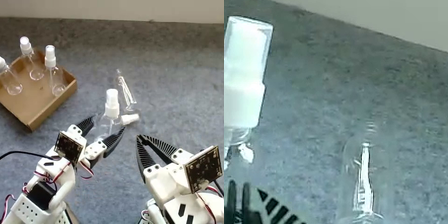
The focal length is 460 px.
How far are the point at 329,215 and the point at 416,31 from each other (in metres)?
0.27

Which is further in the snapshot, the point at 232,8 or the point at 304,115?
the point at 232,8

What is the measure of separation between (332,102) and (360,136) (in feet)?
0.17

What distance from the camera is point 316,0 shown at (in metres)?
0.57

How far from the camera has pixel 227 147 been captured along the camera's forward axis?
7.43 inches

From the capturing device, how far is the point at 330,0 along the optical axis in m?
0.56

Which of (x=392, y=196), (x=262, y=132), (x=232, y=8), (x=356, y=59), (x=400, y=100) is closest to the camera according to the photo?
(x=392, y=196)

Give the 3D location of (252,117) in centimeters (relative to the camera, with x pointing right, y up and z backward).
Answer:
(-3.4, -0.3, -18.5)

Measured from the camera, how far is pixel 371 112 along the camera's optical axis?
45.6cm

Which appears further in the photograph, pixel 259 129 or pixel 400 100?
pixel 400 100

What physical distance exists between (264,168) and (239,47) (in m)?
0.23

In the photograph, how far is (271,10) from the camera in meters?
0.58

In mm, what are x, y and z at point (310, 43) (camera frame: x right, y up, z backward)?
(-29, 80, -533)

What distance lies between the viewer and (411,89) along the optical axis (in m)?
0.49

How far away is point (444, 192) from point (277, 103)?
17.3 cm

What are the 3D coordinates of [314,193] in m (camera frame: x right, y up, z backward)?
(-0.018, -0.067, -0.377)

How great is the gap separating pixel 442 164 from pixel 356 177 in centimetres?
7.8

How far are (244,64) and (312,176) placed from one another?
0.743 ft

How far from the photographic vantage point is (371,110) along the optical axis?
0.46 m

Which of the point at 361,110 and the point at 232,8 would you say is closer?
the point at 361,110

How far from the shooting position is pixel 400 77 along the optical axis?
0.50 meters

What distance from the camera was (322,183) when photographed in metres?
0.39

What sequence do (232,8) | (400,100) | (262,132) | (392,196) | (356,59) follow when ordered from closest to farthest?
(392,196) → (262,132) → (400,100) → (356,59) → (232,8)
